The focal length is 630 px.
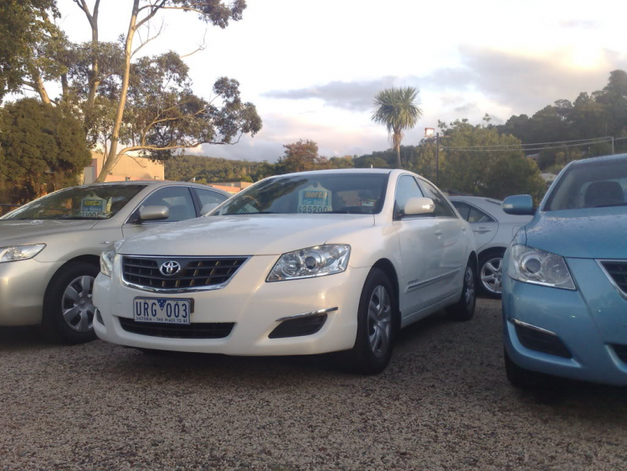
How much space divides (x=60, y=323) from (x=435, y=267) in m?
3.09

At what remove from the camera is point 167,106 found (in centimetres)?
2440

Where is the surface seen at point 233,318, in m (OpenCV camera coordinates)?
(-0.46, 0.48, 3.59)

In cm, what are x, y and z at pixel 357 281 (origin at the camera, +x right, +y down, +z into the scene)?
(27, 28, 381)

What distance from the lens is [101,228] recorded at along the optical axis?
18.0ft

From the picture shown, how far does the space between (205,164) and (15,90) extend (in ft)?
170

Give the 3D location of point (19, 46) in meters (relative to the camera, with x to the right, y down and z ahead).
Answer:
(-5.15, -3.31, 10.94)

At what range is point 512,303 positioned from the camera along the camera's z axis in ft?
10.7

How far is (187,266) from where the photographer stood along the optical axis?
12.3 feet

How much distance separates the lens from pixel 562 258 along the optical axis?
310cm

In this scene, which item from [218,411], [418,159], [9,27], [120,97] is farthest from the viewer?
[418,159]

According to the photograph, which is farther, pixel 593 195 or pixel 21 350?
pixel 21 350

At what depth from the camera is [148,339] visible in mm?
3849

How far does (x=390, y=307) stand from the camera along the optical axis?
170 inches

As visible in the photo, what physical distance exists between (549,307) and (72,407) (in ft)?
8.56

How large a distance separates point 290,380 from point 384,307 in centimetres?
81

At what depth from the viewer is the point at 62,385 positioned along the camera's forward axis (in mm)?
3931

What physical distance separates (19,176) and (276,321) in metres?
21.8

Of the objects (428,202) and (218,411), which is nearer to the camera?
(218,411)

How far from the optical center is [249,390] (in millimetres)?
3785

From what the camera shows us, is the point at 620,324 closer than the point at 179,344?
Yes

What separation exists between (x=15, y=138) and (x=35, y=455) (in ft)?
72.5

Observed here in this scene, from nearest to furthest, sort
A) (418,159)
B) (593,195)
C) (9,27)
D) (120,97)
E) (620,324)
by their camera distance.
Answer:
(620,324), (593,195), (9,27), (120,97), (418,159)
